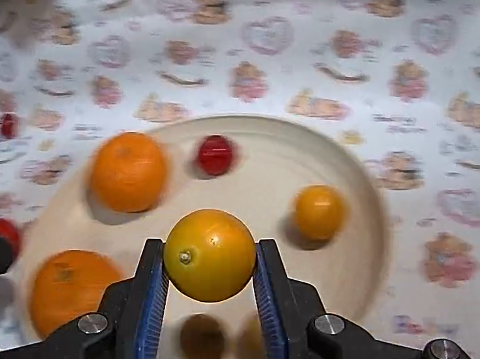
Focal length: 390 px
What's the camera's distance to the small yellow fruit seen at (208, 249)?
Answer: Approx. 0.104 m
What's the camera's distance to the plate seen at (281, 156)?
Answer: Approx. 0.242 m
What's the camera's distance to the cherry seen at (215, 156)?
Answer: Approx. 0.240 m
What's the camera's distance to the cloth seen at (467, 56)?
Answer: Approx. 0.245 m
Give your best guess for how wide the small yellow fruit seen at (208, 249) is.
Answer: Approx. 0.027 m
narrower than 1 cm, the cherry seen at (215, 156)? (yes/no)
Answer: No
